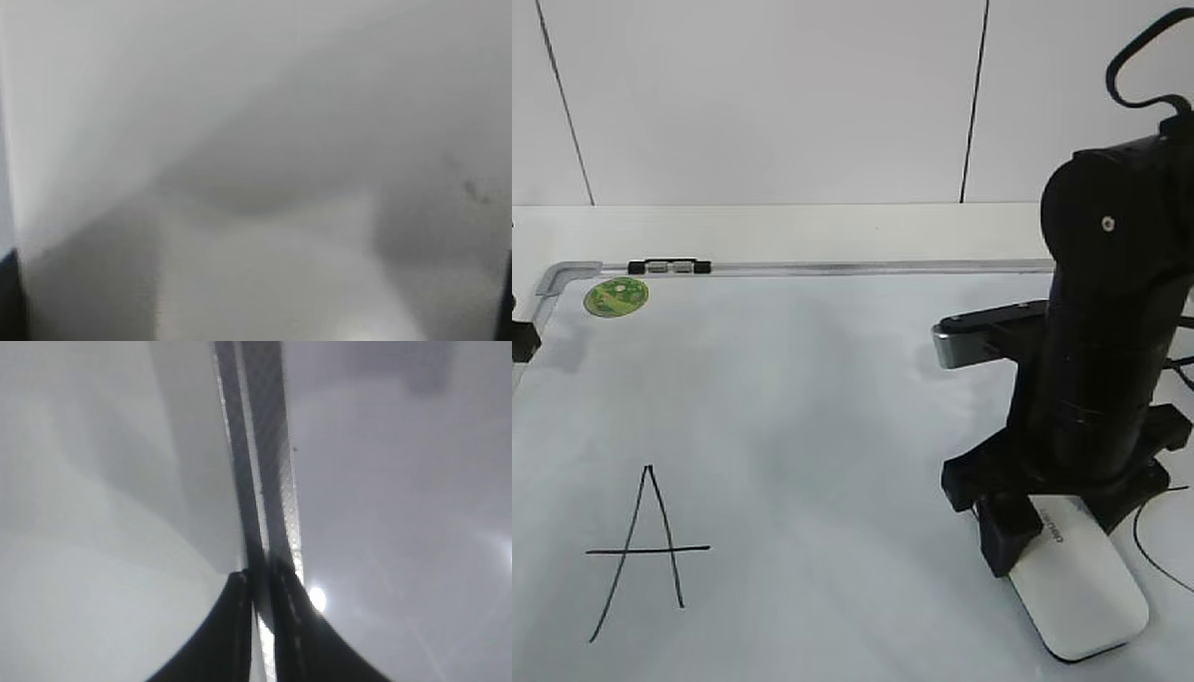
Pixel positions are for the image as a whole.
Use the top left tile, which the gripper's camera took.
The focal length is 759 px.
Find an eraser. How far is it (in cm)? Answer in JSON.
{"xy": [264, 166], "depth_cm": 9.0}
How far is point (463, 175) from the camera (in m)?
0.091
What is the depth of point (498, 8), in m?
0.085
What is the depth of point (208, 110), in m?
0.088
